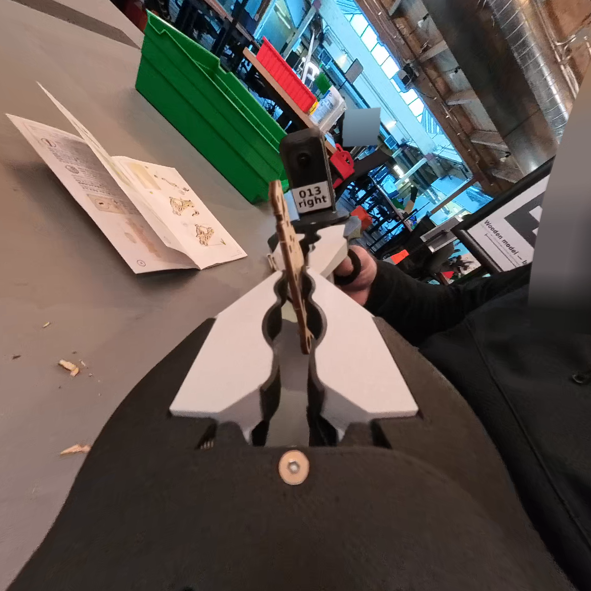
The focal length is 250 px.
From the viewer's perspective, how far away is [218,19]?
3.032 metres

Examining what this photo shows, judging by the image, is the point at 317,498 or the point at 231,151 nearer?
the point at 317,498

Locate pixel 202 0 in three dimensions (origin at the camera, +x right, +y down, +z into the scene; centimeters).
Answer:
(-100.2, -317.8, 266.8)

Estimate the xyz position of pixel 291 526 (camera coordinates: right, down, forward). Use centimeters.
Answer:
(-0.1, 3.9, 4.2)

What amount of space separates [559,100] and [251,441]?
4.612 m

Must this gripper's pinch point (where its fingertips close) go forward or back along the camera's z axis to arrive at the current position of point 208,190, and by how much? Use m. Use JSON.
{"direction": "forward", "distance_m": 0.233}

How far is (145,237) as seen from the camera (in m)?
0.222

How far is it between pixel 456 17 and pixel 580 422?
4.757 meters

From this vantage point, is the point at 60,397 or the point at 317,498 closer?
the point at 317,498

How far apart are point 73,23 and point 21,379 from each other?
59.0 centimetres

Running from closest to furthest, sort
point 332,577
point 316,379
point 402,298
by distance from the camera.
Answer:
point 332,577 < point 316,379 < point 402,298

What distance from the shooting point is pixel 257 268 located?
1.153ft

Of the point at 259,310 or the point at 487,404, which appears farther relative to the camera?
the point at 487,404

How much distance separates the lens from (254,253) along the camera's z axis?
370 millimetres

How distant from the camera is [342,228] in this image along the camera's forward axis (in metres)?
0.220

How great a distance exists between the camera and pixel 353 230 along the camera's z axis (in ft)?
0.682

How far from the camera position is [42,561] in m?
0.041

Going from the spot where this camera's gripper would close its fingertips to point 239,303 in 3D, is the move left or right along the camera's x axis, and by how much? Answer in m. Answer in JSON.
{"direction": "left", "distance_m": 0.023}

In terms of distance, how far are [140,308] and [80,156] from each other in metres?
0.150

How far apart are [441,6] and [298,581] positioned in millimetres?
4913

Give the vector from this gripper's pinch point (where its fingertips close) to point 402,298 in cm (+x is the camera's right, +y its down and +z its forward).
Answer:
(15.3, 2.0, 20.2)

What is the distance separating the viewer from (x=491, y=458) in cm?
5.4

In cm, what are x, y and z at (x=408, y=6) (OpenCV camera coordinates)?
(225.6, -577.7, 495.9)

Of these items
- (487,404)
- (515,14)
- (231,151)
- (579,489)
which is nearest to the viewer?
(579,489)

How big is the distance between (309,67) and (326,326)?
376.1 cm

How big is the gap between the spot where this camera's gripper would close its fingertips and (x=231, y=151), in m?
0.370

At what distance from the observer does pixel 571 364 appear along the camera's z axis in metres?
0.203
